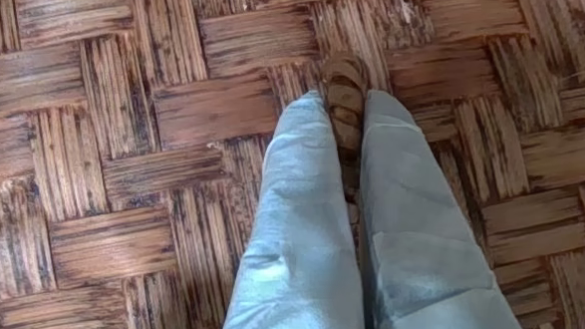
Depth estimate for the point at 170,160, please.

approximately 14.3 cm

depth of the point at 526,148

approximately 15.6 cm

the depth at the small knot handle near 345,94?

approximately 14.8 cm

